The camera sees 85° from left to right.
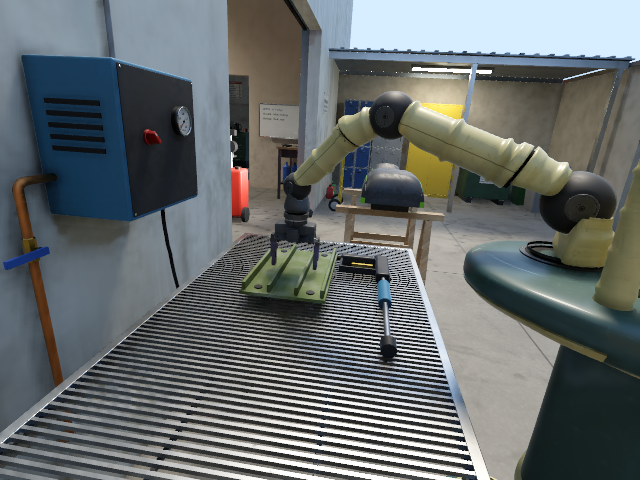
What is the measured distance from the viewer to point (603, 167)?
17.456 ft

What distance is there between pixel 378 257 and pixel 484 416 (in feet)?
3.47

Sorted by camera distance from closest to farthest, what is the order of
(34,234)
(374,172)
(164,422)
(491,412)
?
1. (164,422)
2. (34,234)
3. (491,412)
4. (374,172)

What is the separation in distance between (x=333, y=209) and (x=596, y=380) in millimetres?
4945

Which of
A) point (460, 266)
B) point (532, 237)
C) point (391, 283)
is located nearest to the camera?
point (391, 283)

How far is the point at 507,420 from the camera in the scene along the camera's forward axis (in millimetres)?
1614

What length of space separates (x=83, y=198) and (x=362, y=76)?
23.573 feet

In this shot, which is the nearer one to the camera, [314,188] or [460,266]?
[460,266]

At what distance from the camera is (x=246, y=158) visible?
9.86 meters

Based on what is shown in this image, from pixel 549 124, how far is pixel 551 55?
232.4 cm

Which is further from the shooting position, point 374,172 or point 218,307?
point 374,172

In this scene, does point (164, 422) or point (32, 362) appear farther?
point (32, 362)

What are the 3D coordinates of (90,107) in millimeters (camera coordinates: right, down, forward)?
(-497, -287, 752)

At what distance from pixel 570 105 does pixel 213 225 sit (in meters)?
7.30

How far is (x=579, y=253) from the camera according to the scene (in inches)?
23.55

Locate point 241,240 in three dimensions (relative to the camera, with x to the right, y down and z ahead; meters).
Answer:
(-0.314, 0.002, 1.389)

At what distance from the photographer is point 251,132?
683.3cm

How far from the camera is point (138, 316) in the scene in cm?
124.4

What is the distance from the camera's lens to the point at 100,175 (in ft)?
2.62

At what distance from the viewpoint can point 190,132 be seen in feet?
3.44

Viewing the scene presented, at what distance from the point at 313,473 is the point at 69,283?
82.8 centimetres

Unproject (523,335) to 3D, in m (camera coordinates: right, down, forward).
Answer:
(1.362, 0.639, 2.322)

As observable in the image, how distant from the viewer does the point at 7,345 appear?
77.9 centimetres
